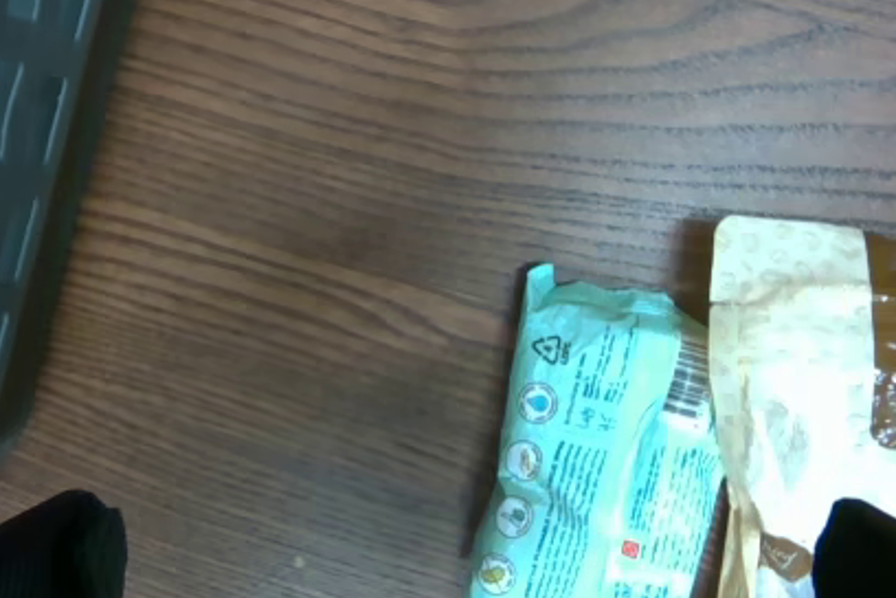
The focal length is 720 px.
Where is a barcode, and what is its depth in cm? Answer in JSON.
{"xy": [688, 396], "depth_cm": 22.7}
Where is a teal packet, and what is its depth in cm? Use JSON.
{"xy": [596, 524], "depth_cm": 22.6}
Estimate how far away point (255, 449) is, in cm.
26.0
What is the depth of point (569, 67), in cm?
24.1
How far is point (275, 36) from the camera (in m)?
0.247
